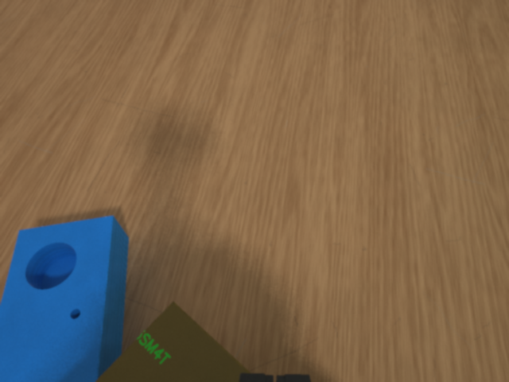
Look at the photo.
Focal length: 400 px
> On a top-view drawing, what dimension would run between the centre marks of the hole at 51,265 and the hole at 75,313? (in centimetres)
3.3
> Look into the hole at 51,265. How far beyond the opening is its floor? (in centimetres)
1.6
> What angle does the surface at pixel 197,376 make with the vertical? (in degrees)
90
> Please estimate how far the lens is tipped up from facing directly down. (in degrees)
36
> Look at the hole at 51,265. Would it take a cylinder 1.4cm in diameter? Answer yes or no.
yes
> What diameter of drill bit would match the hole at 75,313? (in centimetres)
0.5
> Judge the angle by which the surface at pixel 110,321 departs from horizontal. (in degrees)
90
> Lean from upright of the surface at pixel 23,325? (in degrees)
90
